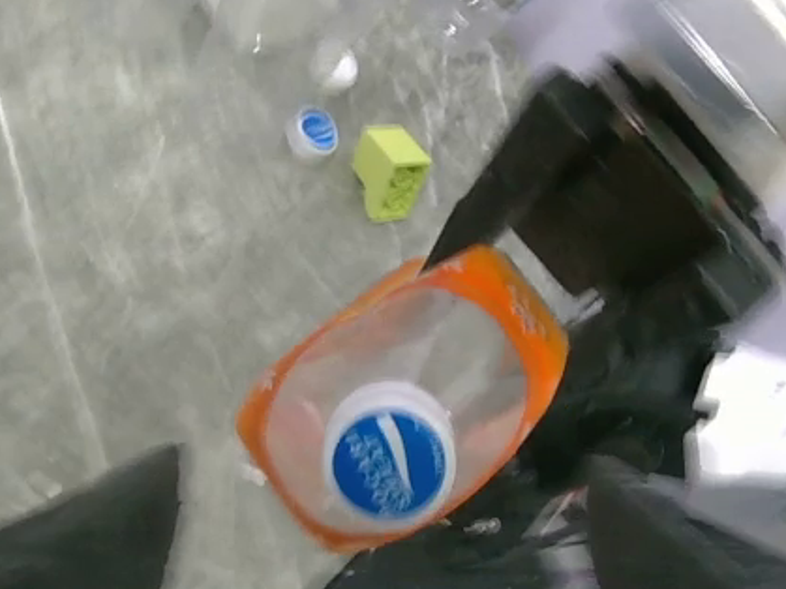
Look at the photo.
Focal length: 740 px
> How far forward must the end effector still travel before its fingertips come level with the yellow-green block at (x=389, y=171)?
12.7 inches
